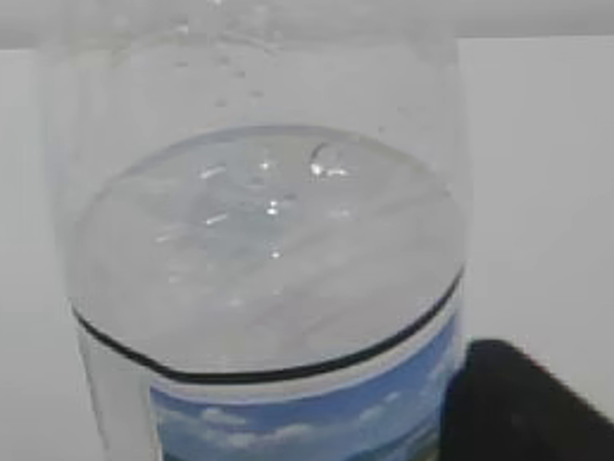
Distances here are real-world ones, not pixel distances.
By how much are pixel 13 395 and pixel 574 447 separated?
26.5 centimetres

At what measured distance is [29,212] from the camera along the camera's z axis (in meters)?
0.411

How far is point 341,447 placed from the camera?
0.574 ft

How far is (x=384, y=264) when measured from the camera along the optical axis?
0.167 m

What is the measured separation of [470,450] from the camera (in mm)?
115

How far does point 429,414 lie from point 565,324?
182mm

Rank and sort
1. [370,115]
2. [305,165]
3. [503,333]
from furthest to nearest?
[370,115] → [503,333] → [305,165]

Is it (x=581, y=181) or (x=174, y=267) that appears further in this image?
(x=581, y=181)

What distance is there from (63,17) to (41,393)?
219 millimetres

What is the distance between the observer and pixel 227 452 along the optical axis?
174 millimetres

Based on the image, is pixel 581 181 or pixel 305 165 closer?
pixel 305 165

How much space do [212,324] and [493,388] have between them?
6.1 cm

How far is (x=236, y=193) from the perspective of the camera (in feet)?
0.512

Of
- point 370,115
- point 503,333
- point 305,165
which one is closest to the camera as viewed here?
point 305,165

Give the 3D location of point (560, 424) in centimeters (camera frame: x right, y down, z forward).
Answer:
(2.1, 1.6, 10.3)

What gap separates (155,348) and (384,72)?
327 millimetres

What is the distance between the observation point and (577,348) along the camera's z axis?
13.78 inches

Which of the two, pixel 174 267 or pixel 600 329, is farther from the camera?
pixel 600 329

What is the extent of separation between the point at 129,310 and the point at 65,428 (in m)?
0.174

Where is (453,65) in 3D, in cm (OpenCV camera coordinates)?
(5.8, -6.7, 48.0)

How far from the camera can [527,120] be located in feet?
1.461

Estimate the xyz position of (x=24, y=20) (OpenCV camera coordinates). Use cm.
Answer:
(-12.5, -9.4, 50.7)

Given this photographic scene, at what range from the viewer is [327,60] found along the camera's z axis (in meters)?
0.493
